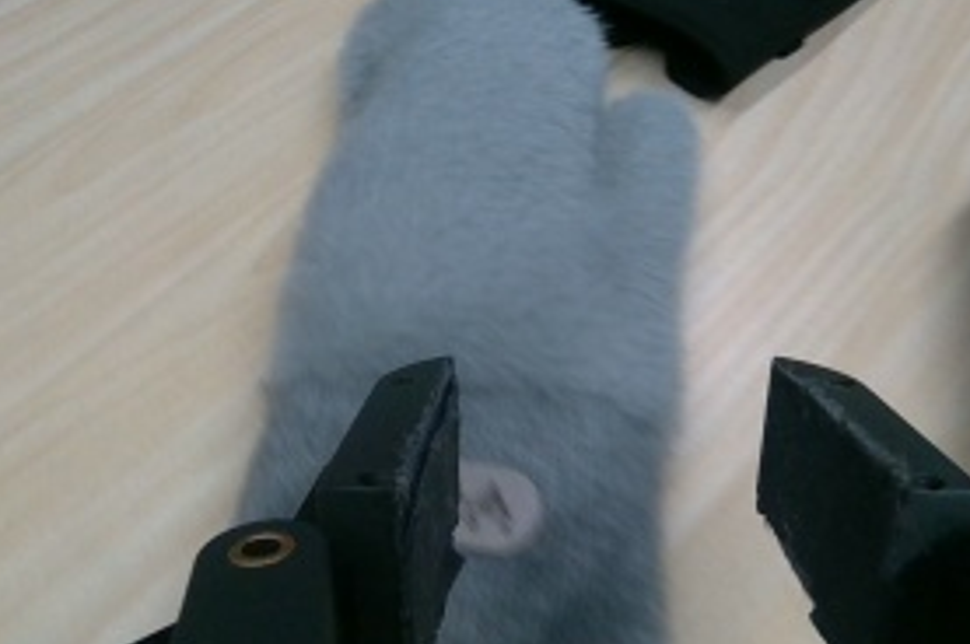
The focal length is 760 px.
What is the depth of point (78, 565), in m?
0.163
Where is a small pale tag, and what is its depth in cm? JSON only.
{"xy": [499, 512], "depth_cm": 13.8}
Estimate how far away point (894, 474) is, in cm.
7.3
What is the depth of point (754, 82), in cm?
24.5
